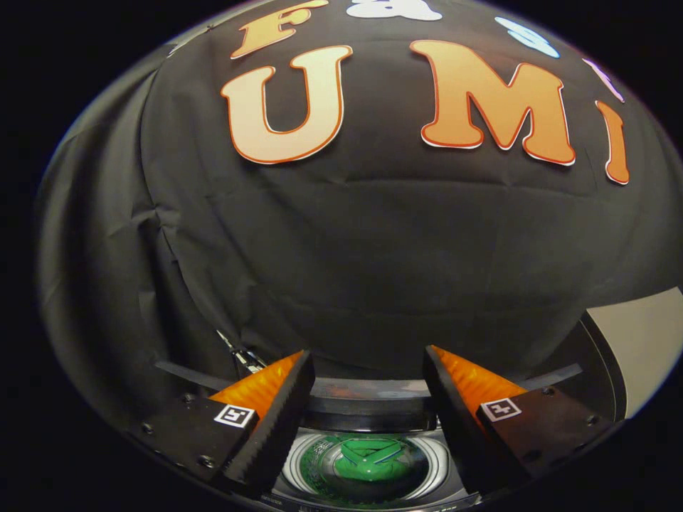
1. Which of pixel [422, 281] and pixel [272, 305] is the camera farther from?
Pixel [272, 305].
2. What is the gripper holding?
Nothing clearly visible.
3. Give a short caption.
A wrist camera looks past two gripper fingers at a dark cloth decorated with large colorful letters.
4. Tell me whether pixel [490, 169] is closer to the camera than the spot at [245, 359].
Yes.
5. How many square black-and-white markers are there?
There are two square black-and-white markers.
6. what depth is pixel [297, 116] at
Use meters. No need to be exact.
Around 0.38 metres.
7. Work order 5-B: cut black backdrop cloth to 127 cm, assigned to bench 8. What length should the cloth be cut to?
The cloth should be cut to 127 cm.
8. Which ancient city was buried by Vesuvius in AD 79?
Pompeii was buried by the eruption of Vesuvius in AD 79.
